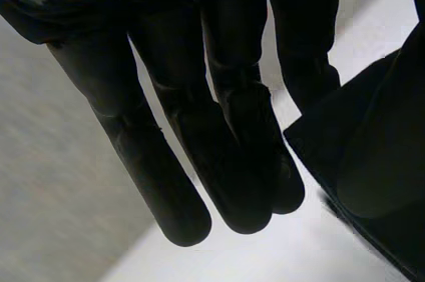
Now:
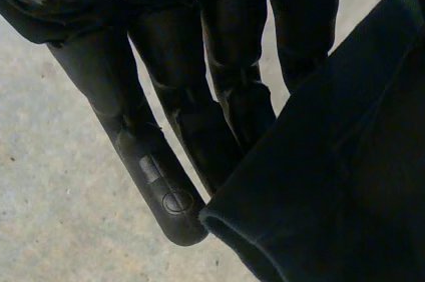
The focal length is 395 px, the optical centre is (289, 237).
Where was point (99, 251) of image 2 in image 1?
[5, 139]
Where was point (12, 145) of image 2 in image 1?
out of view
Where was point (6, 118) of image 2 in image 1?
out of view
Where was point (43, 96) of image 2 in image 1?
out of view
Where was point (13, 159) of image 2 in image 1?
out of view
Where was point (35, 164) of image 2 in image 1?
out of view
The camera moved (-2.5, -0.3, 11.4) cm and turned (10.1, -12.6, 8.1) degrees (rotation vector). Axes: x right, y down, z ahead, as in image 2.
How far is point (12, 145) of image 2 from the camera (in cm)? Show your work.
Match in image 1: out of view, so can't triangulate
Depth ≈ 46.4 cm
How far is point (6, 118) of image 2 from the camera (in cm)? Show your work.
Match in image 1: out of view, so can't triangulate
Depth ≈ 46.0 cm
